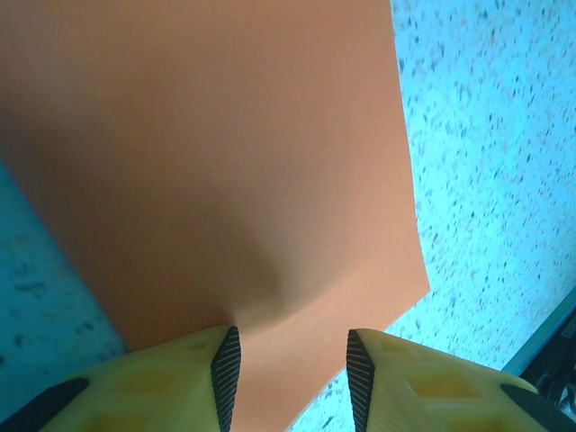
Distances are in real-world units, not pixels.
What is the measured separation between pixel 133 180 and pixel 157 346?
0.036 metres

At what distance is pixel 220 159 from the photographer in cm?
7.7

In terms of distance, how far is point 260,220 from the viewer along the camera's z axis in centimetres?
8.7

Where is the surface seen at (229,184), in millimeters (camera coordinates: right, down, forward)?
(-13, -7, 80)

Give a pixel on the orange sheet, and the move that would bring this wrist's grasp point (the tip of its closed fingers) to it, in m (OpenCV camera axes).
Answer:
(226, 162), offset (-0.015, -0.046, -0.015)

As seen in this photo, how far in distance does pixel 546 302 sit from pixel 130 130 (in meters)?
0.296

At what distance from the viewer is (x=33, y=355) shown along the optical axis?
67mm

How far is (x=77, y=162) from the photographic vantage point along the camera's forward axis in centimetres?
6.2

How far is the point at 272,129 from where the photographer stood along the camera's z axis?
8.2 centimetres

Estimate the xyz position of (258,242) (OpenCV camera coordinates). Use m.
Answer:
(-0.007, 0.007, 0.089)

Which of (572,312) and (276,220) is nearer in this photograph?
(276,220)

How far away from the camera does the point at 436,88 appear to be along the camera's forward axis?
11.2cm

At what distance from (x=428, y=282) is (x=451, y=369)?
0.083m

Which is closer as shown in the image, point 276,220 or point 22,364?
point 22,364

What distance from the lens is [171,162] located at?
71 mm

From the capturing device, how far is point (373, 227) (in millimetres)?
114

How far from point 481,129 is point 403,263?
0.199 ft

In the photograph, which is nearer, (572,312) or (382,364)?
(382,364)
